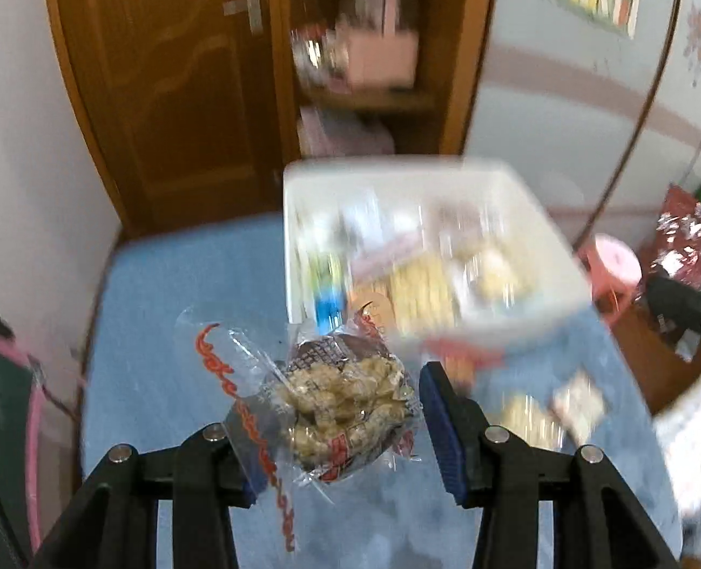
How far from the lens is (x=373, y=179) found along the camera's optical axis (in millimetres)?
437

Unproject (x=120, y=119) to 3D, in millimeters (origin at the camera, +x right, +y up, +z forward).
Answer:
(-938, 677, 992)

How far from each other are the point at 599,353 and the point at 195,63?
1.41 metres

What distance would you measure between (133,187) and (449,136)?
1354 millimetres

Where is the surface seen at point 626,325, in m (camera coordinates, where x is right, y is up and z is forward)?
(1.284, -0.188, 1.141)

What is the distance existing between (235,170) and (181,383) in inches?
49.11

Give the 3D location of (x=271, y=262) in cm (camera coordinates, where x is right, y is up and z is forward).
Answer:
(-10.0, 2.7, 41.4)

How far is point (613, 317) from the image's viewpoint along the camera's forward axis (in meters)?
1.07

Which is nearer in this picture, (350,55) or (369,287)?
(369,287)

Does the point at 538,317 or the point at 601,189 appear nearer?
the point at 538,317

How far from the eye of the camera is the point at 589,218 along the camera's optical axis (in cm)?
110.4

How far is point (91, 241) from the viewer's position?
41.15 inches

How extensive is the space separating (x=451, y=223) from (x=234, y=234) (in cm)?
29.2

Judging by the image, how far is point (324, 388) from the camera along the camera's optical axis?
94 mm

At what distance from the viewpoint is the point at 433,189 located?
0.46 metres

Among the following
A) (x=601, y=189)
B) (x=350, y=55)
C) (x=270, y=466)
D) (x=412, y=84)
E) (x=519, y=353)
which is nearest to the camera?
(x=270, y=466)

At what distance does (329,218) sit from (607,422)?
1.504ft

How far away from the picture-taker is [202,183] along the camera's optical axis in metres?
1.35

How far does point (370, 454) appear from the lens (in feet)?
0.31

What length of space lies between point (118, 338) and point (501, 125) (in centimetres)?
91.5

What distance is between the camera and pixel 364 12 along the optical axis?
60.2 centimetres

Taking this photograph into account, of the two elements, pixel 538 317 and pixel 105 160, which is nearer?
pixel 538 317

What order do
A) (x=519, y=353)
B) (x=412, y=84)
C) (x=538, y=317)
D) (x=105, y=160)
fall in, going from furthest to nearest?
1. (x=105, y=160)
2. (x=412, y=84)
3. (x=519, y=353)
4. (x=538, y=317)
